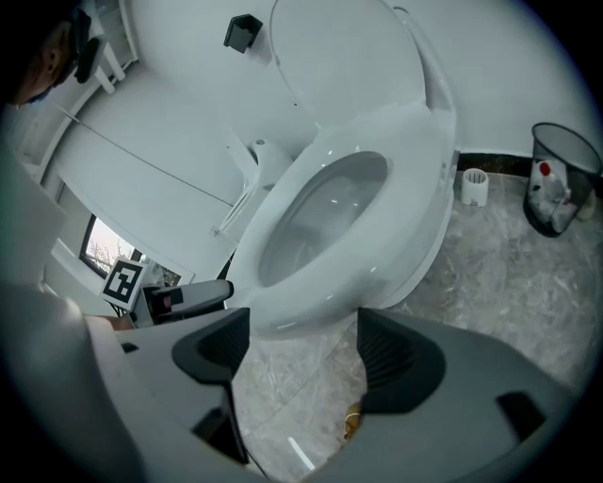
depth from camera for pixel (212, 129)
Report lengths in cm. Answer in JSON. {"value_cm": 108}
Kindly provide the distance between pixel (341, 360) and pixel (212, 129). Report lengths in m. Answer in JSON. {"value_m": 1.96}
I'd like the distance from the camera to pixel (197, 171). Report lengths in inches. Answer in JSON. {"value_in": 44}
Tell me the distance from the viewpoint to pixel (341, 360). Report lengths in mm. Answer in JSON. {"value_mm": 364}
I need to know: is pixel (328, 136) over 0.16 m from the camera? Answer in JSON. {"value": true}
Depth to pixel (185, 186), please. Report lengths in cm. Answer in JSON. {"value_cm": 110}
